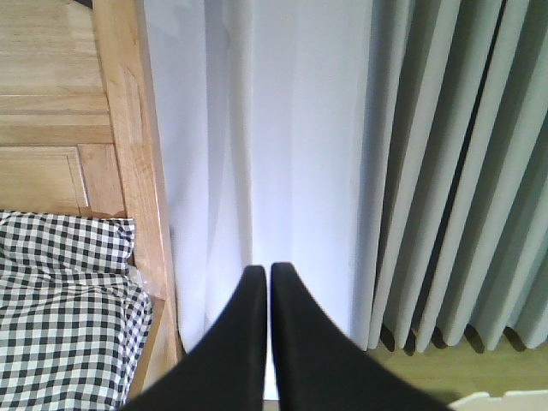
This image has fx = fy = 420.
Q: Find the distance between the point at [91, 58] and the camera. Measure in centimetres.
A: It's about 66.9cm away.
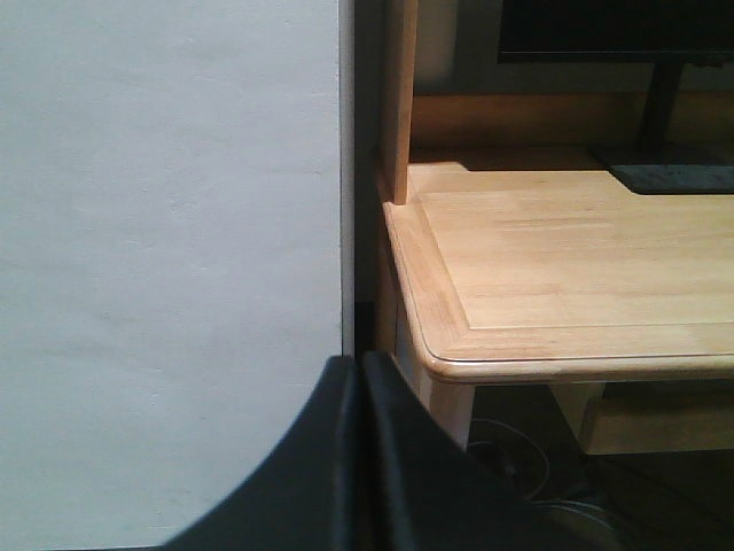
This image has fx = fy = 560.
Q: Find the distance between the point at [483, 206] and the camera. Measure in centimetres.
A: It's about 69.7cm away.
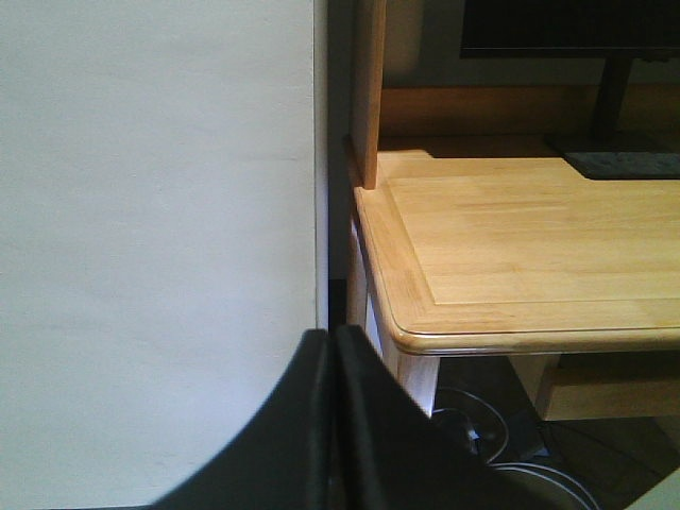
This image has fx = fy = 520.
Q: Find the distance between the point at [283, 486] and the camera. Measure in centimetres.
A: It's about 6.2cm away.
